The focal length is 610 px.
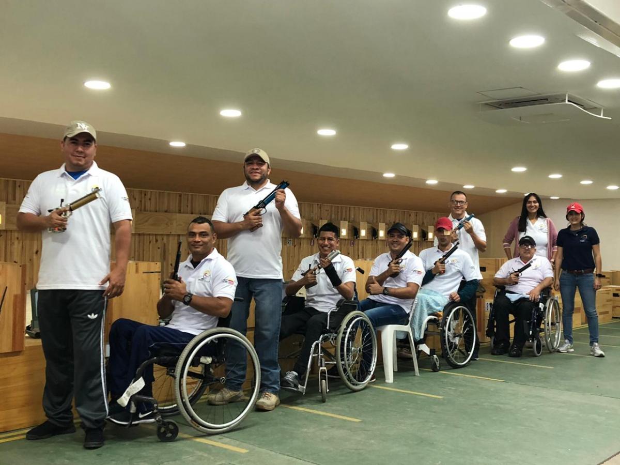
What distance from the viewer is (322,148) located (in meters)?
7.20

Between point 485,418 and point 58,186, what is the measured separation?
2.66 meters

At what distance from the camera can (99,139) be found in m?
6.60

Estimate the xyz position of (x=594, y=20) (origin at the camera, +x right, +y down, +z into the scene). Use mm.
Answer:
(1316, -981, 2842)

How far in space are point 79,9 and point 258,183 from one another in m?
1.37

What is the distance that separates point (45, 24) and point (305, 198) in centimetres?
813

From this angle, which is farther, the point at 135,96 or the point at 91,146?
the point at 135,96

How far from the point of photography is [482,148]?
23.4 feet

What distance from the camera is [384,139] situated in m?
6.57

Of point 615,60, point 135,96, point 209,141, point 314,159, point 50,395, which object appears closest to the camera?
point 50,395

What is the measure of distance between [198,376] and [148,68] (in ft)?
6.82

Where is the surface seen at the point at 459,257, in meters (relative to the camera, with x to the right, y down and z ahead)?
(1.28, 0.21, 5.26)

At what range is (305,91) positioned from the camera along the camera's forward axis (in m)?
4.62

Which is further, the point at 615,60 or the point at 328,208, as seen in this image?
the point at 328,208

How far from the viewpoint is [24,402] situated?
3268mm

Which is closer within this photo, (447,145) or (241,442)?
(241,442)

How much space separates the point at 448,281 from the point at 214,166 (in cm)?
425

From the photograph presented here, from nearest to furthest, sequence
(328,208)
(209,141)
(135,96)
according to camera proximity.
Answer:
(135,96), (209,141), (328,208)

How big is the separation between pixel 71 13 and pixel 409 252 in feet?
9.75

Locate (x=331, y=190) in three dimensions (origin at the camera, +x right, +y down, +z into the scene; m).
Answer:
(0.38, -0.73, 10.78)

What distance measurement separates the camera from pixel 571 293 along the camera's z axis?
5996mm

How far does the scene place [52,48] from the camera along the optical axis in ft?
11.8

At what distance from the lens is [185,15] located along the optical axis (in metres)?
3.08
